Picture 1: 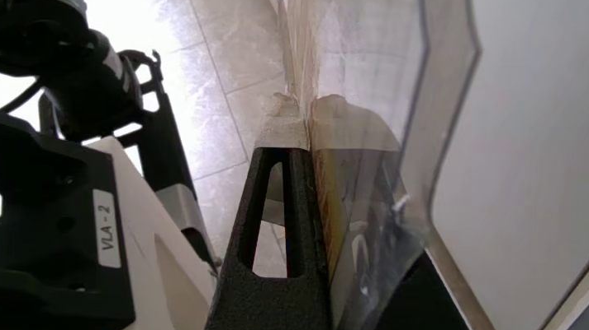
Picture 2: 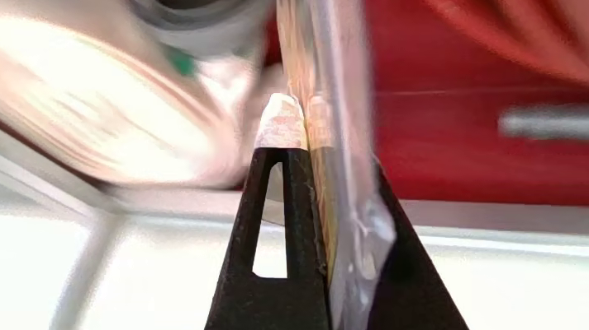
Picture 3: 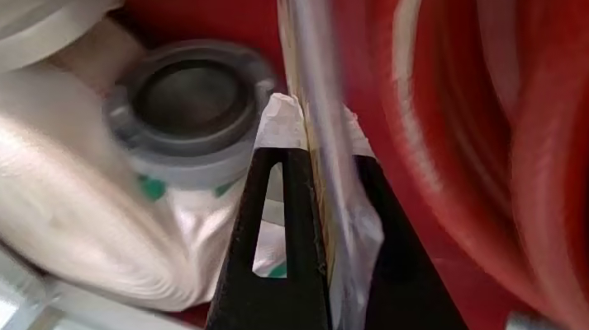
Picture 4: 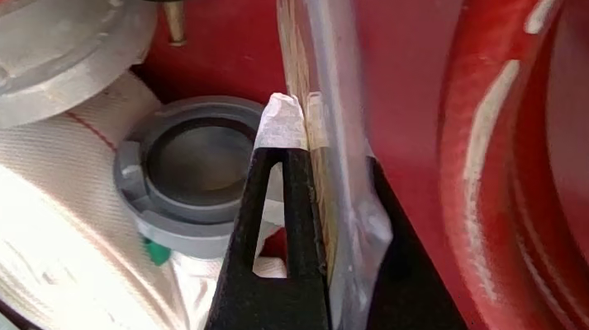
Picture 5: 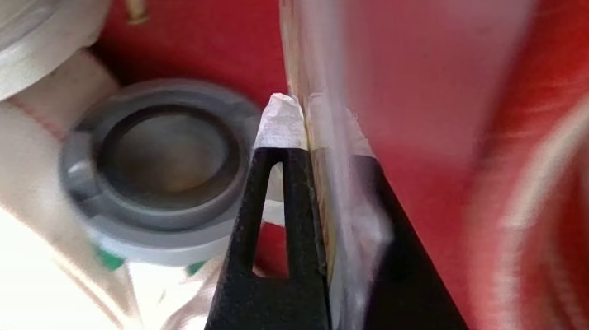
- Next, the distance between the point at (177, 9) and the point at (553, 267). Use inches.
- ~8.2 in.
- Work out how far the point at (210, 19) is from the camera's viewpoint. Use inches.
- ~10.4 in.
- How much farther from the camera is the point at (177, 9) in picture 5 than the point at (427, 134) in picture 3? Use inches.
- 3.5 in.
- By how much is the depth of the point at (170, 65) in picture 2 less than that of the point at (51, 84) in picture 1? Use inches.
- 4.9 in.
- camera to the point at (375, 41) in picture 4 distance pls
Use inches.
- ~10.7 in.
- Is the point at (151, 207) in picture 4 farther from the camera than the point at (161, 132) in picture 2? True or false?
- False.
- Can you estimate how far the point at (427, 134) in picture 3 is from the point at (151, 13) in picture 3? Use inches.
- ~9.7 in.
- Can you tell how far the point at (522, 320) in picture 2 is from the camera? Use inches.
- ~17.1 in.
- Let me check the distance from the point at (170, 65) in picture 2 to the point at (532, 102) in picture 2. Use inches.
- ~13.2 in.
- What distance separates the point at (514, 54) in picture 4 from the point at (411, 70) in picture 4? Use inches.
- ~6.3 in.
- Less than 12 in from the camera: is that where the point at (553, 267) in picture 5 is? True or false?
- True.
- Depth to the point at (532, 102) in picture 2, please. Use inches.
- ~20.0 in.
